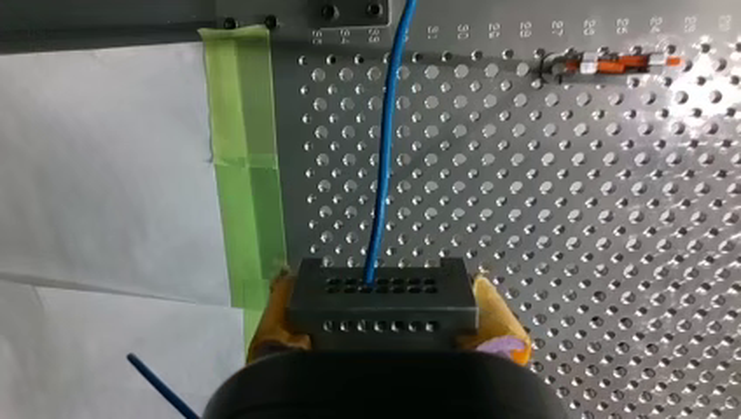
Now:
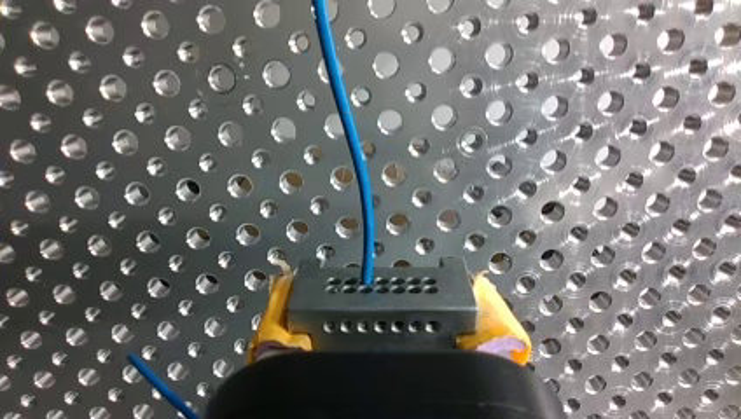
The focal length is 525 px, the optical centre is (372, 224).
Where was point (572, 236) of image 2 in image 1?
[654, 410]
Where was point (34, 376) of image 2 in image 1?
out of view
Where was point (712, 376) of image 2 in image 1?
out of view
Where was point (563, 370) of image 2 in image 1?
out of view
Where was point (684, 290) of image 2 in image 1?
out of view
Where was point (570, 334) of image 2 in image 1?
out of view
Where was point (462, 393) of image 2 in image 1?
on the gripper
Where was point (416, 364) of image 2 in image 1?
on the gripper
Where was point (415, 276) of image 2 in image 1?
on the gripper
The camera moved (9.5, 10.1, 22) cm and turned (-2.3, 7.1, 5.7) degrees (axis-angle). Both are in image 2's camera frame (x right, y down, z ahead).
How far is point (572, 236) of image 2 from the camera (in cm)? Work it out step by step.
Same point in image 1: (654, 410)
Lens distortion: small
Corrected for the turn = (654, 410) rotated by (2.3, -7.1, -5.7) degrees = (587, 353)
Parallax in y = 353 - 236 = 117 px
Pixels from centre = 353 - 224 = 129 px
Depth = (focal length × move down - pixels from centre × move ahead) / parallax = (525 × 10.1 - 129 × 22) / 117 = (5302.5 - 2838) / 117 = 2464.5 / 117 = 21.1 cm
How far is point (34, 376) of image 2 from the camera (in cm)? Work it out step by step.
Same point in image 1: out of view, so can't triangulate
Depth ≈ 23.1 cm
